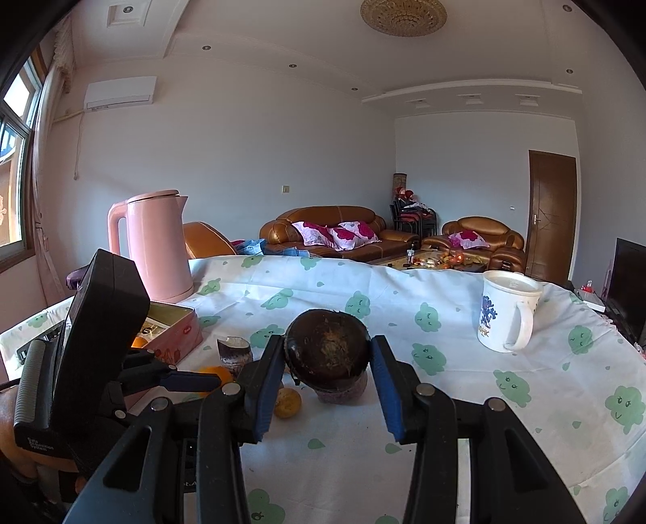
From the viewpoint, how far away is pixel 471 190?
3431mm

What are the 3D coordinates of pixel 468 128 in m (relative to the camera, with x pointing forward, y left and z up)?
(3.152, -2.429, 2.558)

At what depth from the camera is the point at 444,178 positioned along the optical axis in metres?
3.74

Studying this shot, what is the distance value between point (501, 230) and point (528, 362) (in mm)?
3622

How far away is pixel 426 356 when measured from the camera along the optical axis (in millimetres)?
282

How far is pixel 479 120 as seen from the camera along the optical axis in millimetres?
2958

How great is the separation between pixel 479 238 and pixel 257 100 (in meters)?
3.39

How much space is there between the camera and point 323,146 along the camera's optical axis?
10.500 feet

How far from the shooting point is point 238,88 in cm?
216.8

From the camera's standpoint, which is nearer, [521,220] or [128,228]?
[128,228]

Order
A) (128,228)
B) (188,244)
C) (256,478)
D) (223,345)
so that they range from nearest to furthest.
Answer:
(256,478), (223,345), (128,228), (188,244)

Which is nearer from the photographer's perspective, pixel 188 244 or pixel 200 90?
pixel 188 244

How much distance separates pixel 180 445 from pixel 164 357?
0.24 meters

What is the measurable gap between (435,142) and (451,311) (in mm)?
4483

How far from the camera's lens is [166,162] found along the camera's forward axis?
1.92 metres

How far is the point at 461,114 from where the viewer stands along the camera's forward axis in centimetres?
315.0

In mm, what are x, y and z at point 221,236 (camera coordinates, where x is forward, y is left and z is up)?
(1448, 660, 263)
